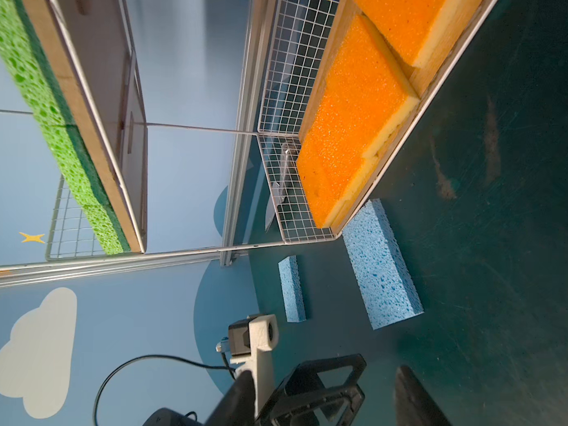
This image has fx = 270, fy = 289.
Question: Splitting the photo down the middle, which half would be wrong to throw away if the blue sponge at (391, 299) is needed, right or left?
Answer: Right

Question: If each object's y is its pixel distance from the top edge of the image, which is nearer zero, the blue sponge at (391, 299) or the green sponge at (4, 17)?
Answer: The green sponge

Question: If the blue sponge at (391, 299) and the green sponge at (4, 17) were towed in a line straight toward the camera, would the blue sponge at (391, 299) be in front?
Answer: No

Question: Would pushing the blue sponge at (391, 299) away from the green sponge at (4, 17) send it rightward in this image?
Answer: Yes

